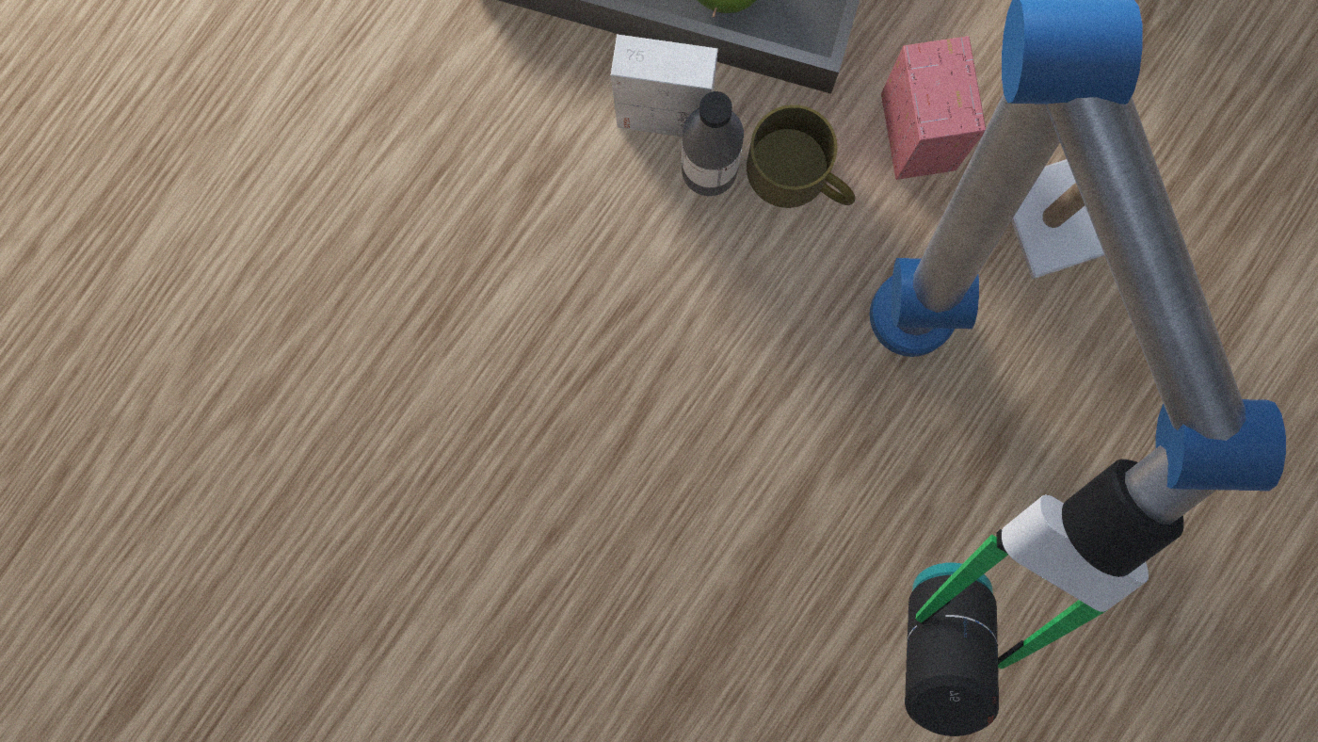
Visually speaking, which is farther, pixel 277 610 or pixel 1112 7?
pixel 277 610

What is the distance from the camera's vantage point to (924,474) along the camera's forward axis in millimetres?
1599

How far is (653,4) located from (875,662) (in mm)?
734

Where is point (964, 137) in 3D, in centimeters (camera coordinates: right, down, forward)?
(29.6, -22.6, 148.8)

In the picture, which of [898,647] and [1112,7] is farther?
[898,647]

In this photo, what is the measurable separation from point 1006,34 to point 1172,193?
27.87 inches

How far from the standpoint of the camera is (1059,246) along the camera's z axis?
5.280 ft

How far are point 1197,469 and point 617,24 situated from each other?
0.80m

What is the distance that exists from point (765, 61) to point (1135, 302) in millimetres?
650

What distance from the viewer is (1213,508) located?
1.59 meters

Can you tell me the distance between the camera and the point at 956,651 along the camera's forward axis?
1265mm

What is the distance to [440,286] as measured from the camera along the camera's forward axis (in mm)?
1625

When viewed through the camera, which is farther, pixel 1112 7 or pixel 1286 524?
pixel 1286 524

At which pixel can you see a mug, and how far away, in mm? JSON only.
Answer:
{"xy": [795, 158], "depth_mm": 1633}

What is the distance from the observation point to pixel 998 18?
165.3cm

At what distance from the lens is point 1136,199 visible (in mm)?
1005

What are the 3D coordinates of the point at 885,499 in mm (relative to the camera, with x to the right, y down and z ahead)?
(235, 133, 1596)

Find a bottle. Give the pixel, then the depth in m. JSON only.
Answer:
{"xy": [712, 146], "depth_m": 1.469}

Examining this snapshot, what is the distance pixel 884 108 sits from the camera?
5.368 ft
